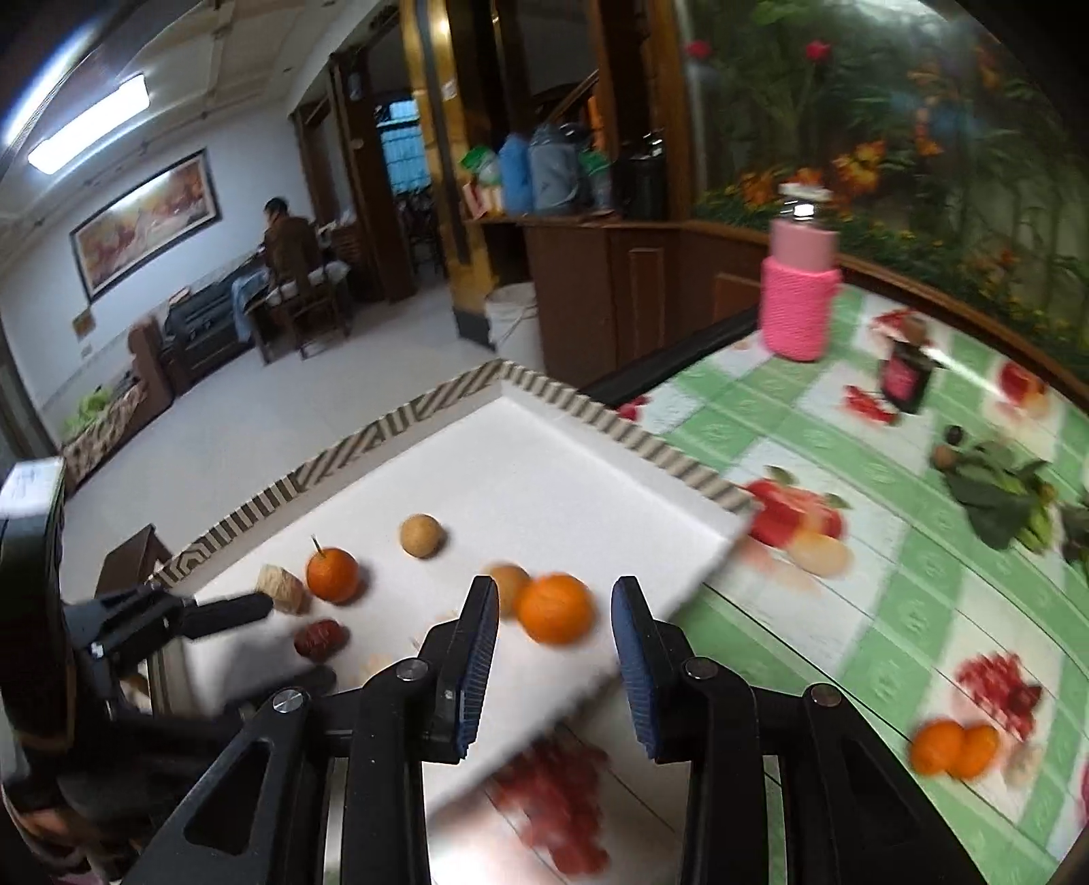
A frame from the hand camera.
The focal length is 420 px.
| camera-to-brown round fruit @ (421,533) distance | 22cm. |
| the tray @ (531,474)/the wrinkled red date @ (319,640) closer to camera | The wrinkled red date. |
